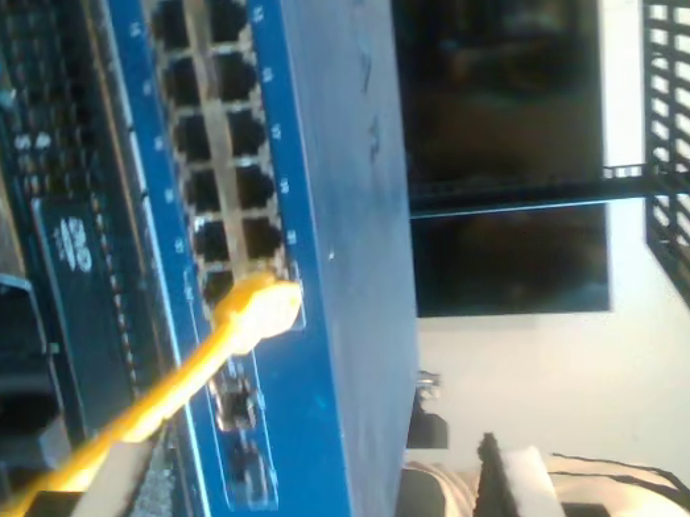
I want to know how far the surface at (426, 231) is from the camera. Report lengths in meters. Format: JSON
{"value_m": 3.08}

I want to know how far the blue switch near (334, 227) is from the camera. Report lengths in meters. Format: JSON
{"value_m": 0.23}

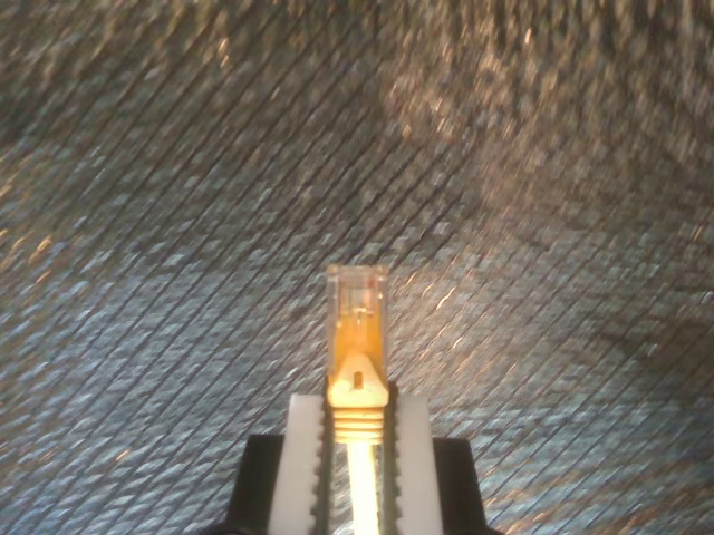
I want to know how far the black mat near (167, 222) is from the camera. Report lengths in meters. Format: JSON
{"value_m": 0.30}

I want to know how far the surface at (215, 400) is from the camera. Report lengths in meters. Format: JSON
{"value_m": 0.32}

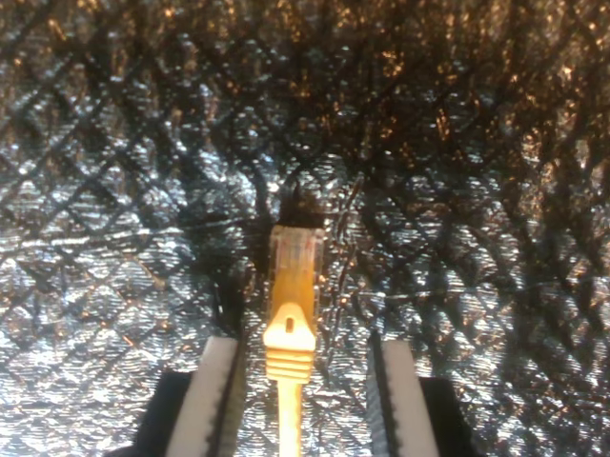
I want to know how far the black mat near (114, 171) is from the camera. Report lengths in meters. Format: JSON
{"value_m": 0.12}

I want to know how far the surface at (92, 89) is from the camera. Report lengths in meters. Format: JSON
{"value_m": 0.11}

